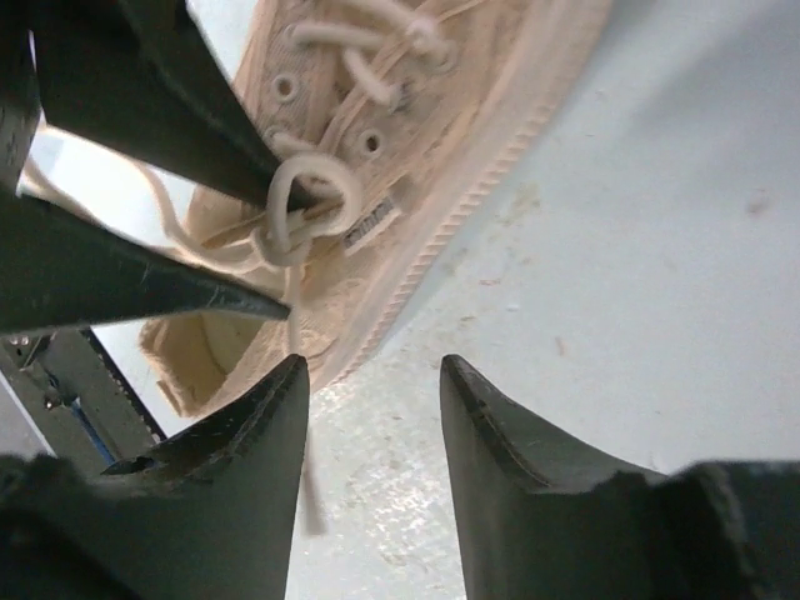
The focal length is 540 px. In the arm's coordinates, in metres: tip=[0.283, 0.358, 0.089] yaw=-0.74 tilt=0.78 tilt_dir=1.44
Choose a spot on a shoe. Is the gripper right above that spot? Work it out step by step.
Shoe: pixel (401, 94)
Where the gripper would land: (472, 297)
Offset right in the image ≈ -0.004 m
Offset up in the image ≈ 0.074 m
Image right, in the arm's axes = (cos(yaw), sin(yaw)) = (cos(-0.74), sin(-0.74)) = (0.738, -0.674)
Image up, in the arm's axes = (-sin(yaw), cos(yaw)) = (0.674, 0.738)
Move = offset right · image right + offset up · image up = -0.004 · (0.738, -0.674) + 0.074 · (0.674, 0.738) = (0.047, 0.057) m
Goal = tip + move = (0.283, 0.358) + (0.047, 0.057) = (0.330, 0.415) m
Distance to move = √(0.047² + 0.057²) = 0.074 m
Lined up (within 0.02 m)? 0.074 ≥ 0.02, so no
